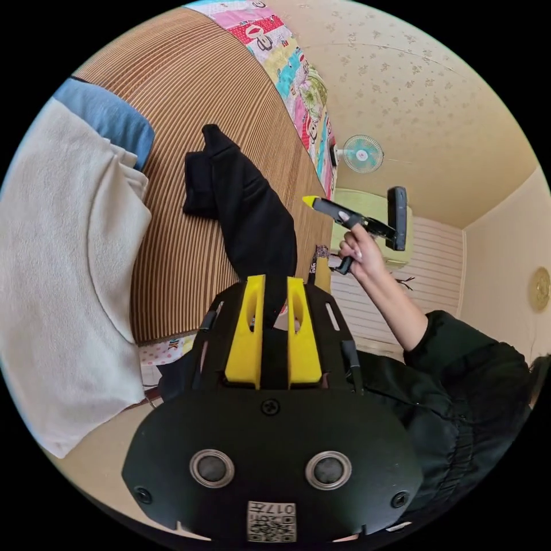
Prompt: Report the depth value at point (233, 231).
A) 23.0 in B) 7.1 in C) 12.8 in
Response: C

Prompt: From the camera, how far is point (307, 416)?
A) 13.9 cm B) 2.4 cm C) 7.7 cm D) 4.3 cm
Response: D

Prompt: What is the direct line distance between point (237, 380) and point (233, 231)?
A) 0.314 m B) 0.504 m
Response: A

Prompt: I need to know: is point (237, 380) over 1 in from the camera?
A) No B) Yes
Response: B

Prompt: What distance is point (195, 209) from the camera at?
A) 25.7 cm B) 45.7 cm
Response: A

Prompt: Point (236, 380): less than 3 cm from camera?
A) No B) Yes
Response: A

